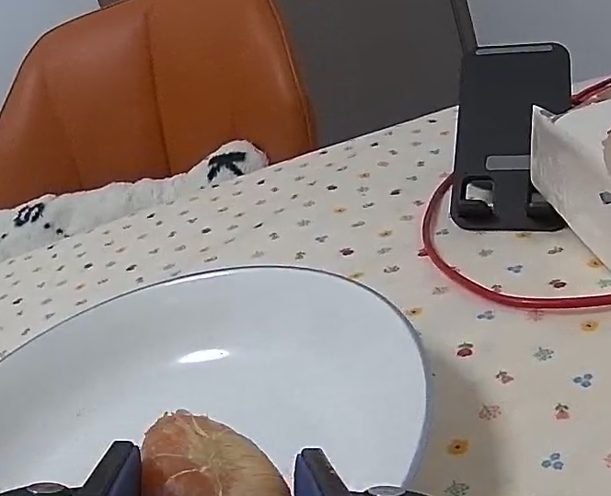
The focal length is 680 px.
1. So which is further, the surface at (193, 181) or the surface at (420, 306)?
The surface at (193, 181)
2. Is the surface at (573, 217) less than 5 inches out from the lens?
No
3. Which one is more distant from the lens: the surface at (525, 401) or the surface at (157, 408)?
The surface at (157, 408)
4. How far is the surface at (193, 181) located from the surface at (157, 408)? Roughly is fine.
19 inches
